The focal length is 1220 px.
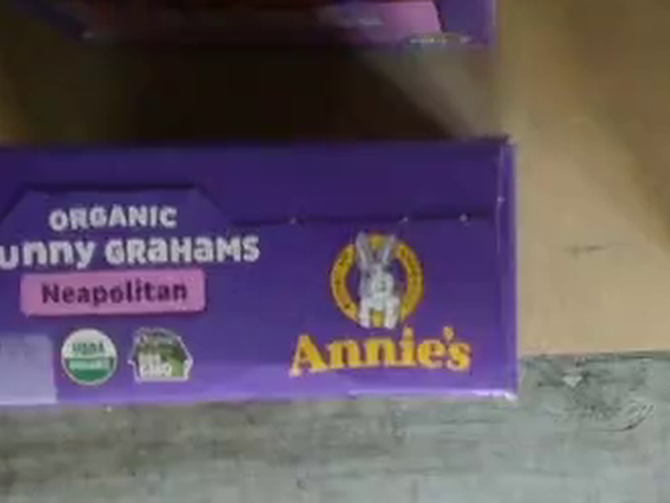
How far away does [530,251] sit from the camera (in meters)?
0.403

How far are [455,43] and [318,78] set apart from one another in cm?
4.9

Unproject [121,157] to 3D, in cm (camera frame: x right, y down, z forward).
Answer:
(-3.6, -1.6, 21.4)

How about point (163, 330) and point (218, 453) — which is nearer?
point (163, 330)

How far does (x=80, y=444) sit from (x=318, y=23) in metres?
0.228

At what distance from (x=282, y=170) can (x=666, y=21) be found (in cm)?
22.9

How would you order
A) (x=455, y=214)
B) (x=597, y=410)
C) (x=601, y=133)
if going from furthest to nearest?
(x=597, y=410) → (x=601, y=133) → (x=455, y=214)

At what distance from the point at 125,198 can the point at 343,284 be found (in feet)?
0.131

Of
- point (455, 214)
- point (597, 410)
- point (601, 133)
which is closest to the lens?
point (455, 214)

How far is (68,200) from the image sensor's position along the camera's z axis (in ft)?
0.705

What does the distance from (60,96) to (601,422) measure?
231mm

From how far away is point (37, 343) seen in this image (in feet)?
0.710

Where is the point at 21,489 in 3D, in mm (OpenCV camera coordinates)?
(-123, 94, 502)

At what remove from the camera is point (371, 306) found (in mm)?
208

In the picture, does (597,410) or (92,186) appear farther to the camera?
(597,410)

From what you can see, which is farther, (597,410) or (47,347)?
(597,410)

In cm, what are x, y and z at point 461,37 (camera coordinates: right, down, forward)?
(3.9, -6.6, 37.8)

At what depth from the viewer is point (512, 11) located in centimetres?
40.6

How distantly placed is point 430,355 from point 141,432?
1.009 ft

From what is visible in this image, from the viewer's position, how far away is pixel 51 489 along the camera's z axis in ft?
1.641

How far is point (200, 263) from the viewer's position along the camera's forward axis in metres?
0.212

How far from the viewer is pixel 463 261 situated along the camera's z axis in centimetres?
20.6

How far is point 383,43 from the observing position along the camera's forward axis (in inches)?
16.23
